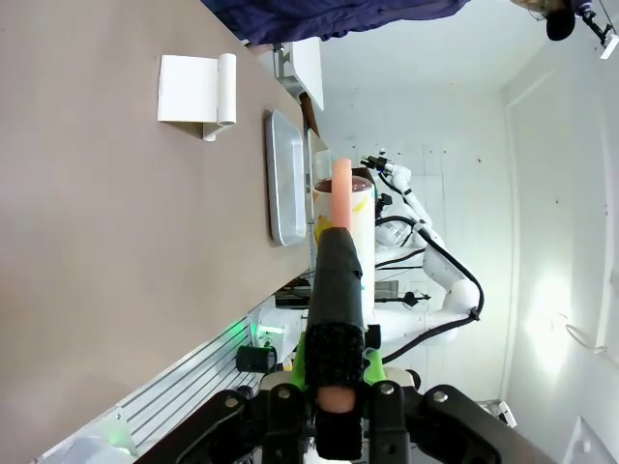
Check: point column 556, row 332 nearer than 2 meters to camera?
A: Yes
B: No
B
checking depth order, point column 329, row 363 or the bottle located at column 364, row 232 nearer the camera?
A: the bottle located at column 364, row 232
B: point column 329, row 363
B
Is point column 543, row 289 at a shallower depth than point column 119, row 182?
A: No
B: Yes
A
